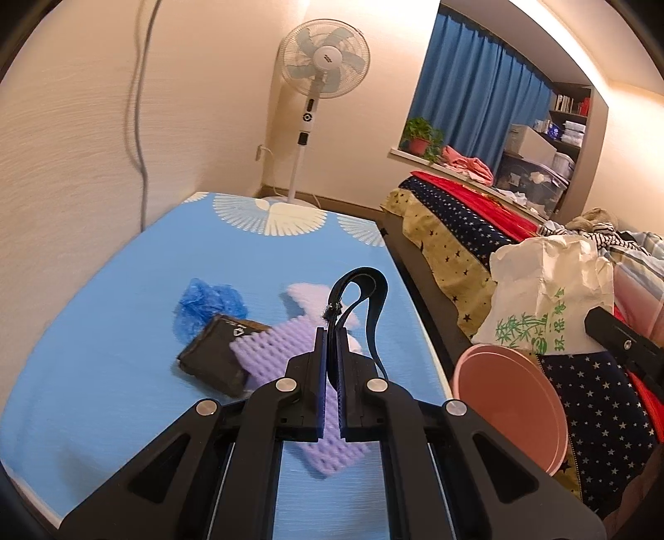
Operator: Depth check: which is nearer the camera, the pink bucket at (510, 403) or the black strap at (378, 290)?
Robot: The black strap
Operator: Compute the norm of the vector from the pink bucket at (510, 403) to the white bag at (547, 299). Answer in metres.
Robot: 0.349 m
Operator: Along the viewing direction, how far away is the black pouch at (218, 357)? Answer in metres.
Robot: 0.199 m
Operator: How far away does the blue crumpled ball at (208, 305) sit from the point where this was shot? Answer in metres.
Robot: 0.258 m
